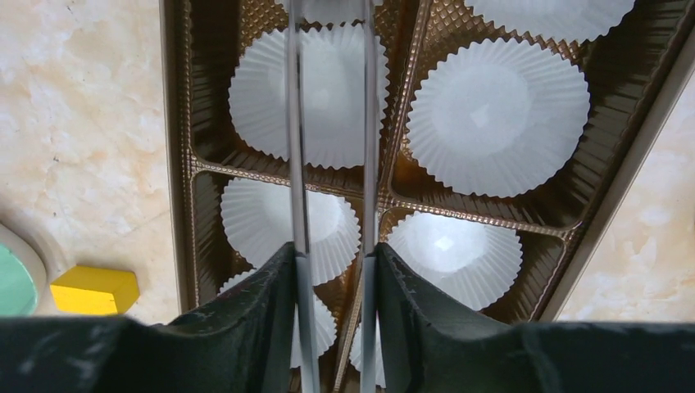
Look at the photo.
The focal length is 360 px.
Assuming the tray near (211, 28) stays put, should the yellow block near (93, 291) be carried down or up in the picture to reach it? Up
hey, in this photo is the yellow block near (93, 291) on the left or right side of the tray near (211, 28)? Left
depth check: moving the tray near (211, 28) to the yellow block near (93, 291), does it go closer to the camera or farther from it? Farther
